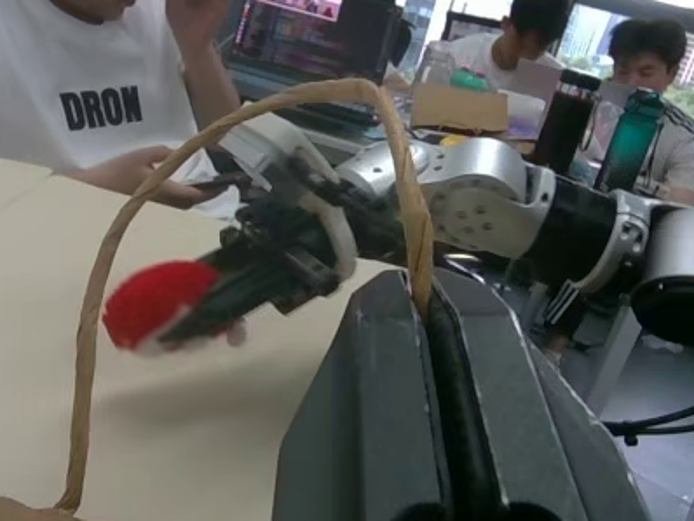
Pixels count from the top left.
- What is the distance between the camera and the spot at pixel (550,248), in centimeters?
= 39.2
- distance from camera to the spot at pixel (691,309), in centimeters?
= 37.5
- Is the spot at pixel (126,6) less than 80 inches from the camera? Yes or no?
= Yes.
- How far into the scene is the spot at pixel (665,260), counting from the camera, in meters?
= 0.379
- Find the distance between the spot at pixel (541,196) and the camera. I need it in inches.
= 15.2
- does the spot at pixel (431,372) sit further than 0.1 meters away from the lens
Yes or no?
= No.
